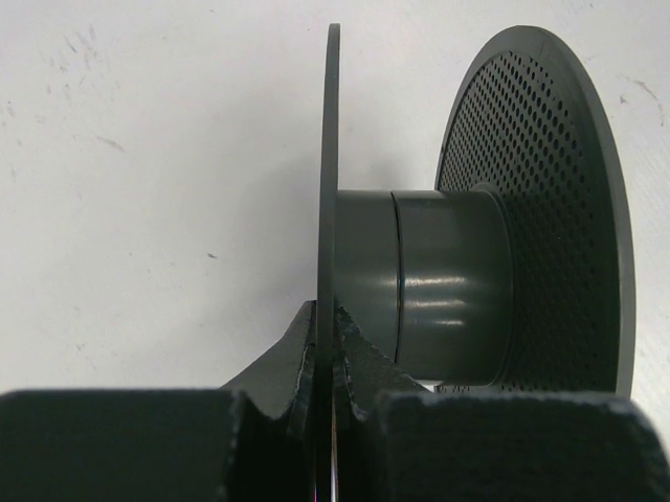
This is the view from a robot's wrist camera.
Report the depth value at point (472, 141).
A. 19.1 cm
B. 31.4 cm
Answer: A
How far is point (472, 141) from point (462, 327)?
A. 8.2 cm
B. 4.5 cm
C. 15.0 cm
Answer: A
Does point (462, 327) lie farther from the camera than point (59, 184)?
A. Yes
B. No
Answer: B
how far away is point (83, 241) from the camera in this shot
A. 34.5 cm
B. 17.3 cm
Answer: A
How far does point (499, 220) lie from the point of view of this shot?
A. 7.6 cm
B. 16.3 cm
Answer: B
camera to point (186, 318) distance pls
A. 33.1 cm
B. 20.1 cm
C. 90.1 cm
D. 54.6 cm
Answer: A
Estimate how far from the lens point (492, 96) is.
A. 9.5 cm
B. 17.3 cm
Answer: B
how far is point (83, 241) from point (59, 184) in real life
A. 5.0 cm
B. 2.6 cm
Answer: A
